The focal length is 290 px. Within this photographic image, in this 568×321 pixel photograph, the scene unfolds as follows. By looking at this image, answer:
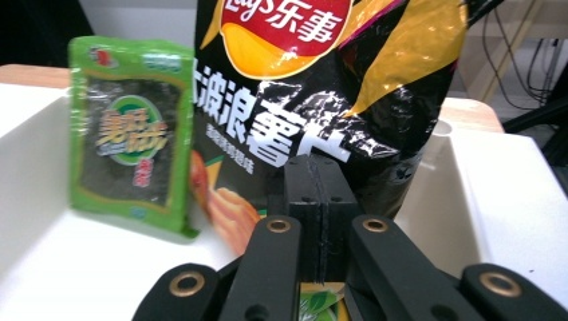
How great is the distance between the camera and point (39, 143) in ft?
0.708

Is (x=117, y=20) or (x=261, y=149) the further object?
(x=117, y=20)

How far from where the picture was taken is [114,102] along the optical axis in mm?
209

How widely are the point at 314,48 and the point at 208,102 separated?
60mm

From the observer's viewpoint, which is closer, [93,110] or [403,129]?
[403,129]

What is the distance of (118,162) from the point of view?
213 mm

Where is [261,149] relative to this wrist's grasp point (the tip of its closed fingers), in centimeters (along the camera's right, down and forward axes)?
(-1.8, -1.1, 1.2)

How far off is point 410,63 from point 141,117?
17.8cm

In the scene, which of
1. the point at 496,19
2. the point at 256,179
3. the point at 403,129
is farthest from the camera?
the point at 496,19

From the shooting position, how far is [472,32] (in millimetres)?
1114

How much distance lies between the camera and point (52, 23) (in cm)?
120.9

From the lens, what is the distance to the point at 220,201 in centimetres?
16.2

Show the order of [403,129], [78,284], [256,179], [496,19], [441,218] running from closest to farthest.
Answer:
[403,129] < [256,179] < [441,218] < [78,284] < [496,19]

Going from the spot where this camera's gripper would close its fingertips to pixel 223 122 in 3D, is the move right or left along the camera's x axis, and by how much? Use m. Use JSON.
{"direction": "left", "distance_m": 0.038}

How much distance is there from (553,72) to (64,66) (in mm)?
2086

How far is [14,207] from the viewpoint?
204 millimetres

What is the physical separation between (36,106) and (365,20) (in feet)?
1.442

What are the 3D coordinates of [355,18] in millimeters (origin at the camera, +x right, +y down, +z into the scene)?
(29, -56, 115)

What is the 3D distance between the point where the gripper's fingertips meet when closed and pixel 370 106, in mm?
38

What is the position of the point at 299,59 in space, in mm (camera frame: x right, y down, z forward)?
(7, -44, 126)

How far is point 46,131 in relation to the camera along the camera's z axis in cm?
22.0

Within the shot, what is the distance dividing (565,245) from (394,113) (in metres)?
0.197

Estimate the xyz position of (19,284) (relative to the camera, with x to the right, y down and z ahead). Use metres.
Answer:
(-0.183, 0.086, 0.200)

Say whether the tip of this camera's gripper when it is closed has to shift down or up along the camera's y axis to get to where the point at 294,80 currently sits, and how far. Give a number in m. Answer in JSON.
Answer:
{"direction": "up", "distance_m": 0.039}

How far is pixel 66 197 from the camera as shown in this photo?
24.0 centimetres

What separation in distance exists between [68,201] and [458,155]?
29.1cm
